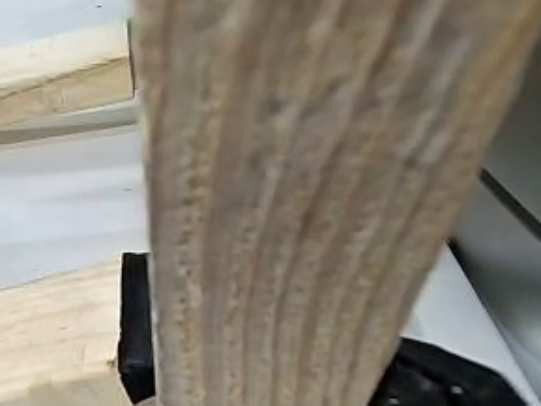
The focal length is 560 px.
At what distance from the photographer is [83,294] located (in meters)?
0.14

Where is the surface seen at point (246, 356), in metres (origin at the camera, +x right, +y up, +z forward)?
(-0.003, -0.018, 0.068)

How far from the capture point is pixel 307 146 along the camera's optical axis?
0.06 meters

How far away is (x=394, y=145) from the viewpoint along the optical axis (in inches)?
2.29

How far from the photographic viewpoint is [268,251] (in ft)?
0.20

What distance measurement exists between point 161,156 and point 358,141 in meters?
0.02

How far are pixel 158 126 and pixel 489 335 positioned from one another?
142mm

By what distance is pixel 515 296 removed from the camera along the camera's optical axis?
16.8 centimetres

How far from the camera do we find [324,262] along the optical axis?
0.207 ft

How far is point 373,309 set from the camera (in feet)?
0.22

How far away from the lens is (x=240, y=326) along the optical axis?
0.216ft

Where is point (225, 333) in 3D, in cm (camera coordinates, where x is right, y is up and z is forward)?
(-0.5, -1.5, 6.6)

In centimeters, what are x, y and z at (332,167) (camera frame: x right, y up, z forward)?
(0.6, 0.3, 5.9)

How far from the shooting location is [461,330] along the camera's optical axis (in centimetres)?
17.0
